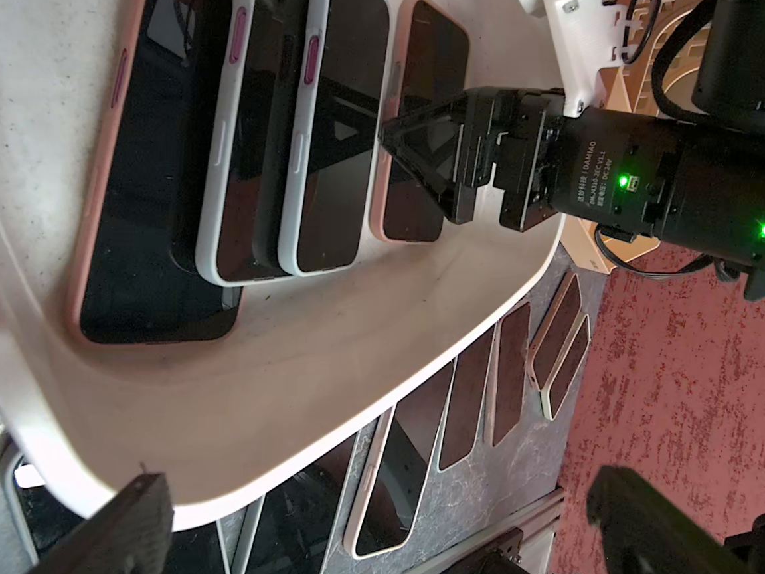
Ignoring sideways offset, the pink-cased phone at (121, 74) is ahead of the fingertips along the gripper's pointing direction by 12.0 cm.
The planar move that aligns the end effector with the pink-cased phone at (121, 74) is 10.2 cm left and 6.3 cm up.
